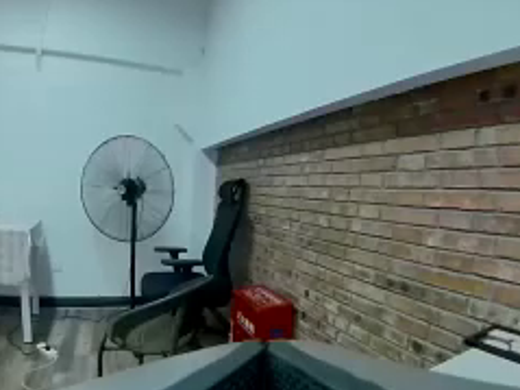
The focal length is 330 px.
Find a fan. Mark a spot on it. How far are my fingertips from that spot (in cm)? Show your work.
Where the fingertips would meet: at (280, 332), depth ≈ 11.0 cm
Fan: at (129, 184), depth ≈ 227.5 cm
Forward = object depth − fingertip depth = 227.5 − 11.0 = 216.5 cm
Right of the fingertips ≈ -93.3 cm
Down from the fingertips ≈ -3.4 cm
Straight-line distance = √(forward² + right² + down²) = √(216.5² + (-93.3)² + (-3.4)²) = 235.8 cm
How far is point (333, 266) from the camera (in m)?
1.318
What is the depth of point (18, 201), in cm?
224.2
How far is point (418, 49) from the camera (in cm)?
83.5
